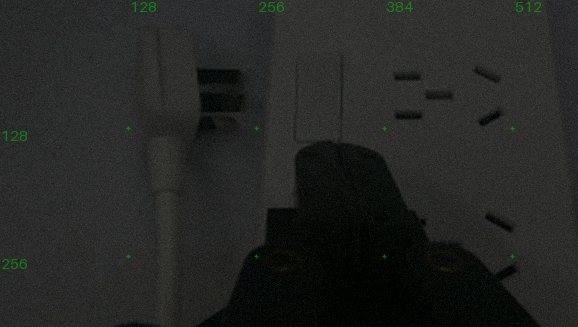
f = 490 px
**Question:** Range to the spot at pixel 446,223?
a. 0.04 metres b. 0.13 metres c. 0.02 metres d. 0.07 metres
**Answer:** b.

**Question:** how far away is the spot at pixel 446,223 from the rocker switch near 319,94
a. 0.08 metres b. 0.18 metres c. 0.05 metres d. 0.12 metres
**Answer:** c.

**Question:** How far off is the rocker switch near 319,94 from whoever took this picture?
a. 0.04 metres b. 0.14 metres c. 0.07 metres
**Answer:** b.

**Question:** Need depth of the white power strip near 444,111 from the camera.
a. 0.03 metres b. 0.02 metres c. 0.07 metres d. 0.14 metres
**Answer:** d.

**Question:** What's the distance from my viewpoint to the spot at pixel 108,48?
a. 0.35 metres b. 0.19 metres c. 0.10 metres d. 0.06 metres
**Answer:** b.

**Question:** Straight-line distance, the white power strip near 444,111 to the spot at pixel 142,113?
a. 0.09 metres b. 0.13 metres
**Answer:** a.

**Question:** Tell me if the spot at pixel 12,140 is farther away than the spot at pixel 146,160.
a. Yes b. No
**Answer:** a.

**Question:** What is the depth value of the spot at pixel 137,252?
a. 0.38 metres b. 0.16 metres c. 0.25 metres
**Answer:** b.

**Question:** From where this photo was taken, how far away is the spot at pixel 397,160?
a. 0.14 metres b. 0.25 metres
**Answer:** a.

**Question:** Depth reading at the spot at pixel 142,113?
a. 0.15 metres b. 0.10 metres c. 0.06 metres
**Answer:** a.

